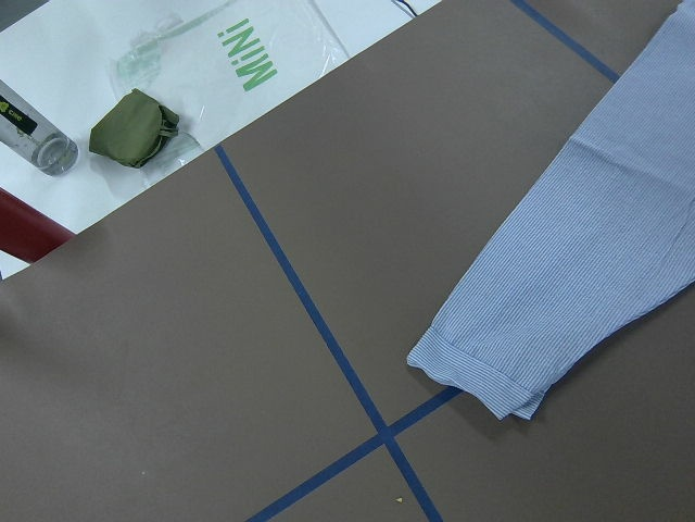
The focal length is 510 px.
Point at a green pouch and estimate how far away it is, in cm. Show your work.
Pixel: (130, 125)
Opposite edges: (109, 157), (162, 104)
Size in the image = sqrt((162 - 109)^2 + (157 - 104)^2) = 75 px
Actual size: about 11.1 cm
Depth = focal length * actual size / size in the image = 510 * 11.1 / 75 = 75.5 cm
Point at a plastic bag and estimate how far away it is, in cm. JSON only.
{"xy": [239, 56], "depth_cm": 82.0}
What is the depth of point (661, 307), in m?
0.432
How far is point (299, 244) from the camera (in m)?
0.539
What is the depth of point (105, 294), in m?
0.569
